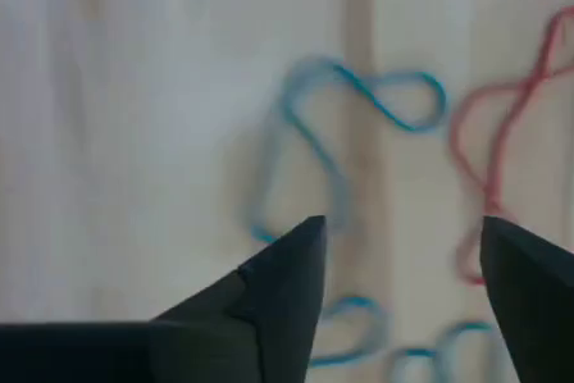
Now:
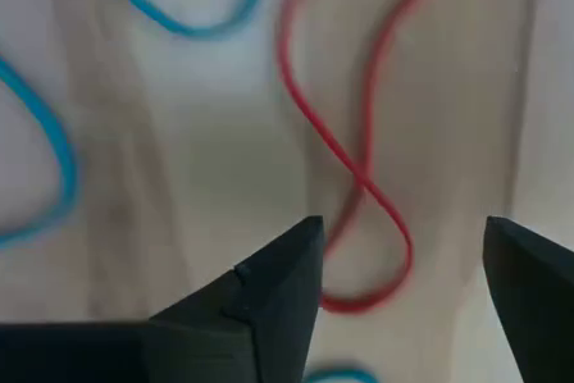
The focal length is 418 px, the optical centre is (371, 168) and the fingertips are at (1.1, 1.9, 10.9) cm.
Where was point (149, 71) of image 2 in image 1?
[389, 149]
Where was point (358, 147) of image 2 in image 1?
[489, 180]
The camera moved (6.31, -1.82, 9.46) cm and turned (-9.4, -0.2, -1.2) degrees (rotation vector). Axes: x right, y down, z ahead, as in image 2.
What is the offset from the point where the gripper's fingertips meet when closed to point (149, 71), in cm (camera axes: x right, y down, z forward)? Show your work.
Same point in image 1: (389, 149)
Lens distortion: small
Without the rotation = (389, 149) rotated by (9.4, 0.2, 1.2) degrees = (392, 80)
Disparity in x = 392 - 149 = 243 px
Pixels from centre = 392 - 371 = 21 px
Depth = (focal length * move right - pixels from centre * move ahead) / disparity = (418 * 6.31 - 21 * 9.46) / 243 = (2637.58 - 198.66) / 243 = 2438.92 / 243 = 10.0 cm
Right of the camera = (x - centre x) * depth / focal length = (149 - 371) * 10.0 / 418 = -5.3 cm
Down from the camera = (y - centre y) * depth / focal length = (71 - 168) * 10.0 / 418 = -2.3 cm
From the fingertips = (right, down, depth) - fingertips = (-5.3, -2.3, 10.0) - (1.1, 1.9, 10.9) = (-6.4, -4.2, -0.9) cm
Between the fingers? no
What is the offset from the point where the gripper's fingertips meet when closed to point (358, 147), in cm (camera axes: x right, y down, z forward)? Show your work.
Same point in image 1: (489, 180)
Lens distortion: small
Without the rotation = (489, 180) rotated by (9.4, 0.2, 1.2) degrees = (492, 114)
Disparity in x = 492 - 358 = 134 px
Pixels from centre = 492 - 371 = 121 px
Depth = (focal length * move right - pixels from centre * move ahead) / disparity = (418 * 6.31 - 121 * 9.46) / 134 = (2637.58 - 1144.66) / 134 = 1492.92 / 134 = 11.1 cm
Right of the camera = (x - centre x) * depth / focal length = (358 - 371) * 11.1 / 418 = -0.3 cm
Down from the camera = (y - centre y) * depth / focal length = (147 - 168) * 11.1 / 418 = -0.6 cm
From the fingertips = (right, down, depth) - fingertips = (-0.3, -0.6, 11.1) - (1.1, 1.9, 10.9) = (-1.4, -2.5, 0.2) cm
Between the fingers? no
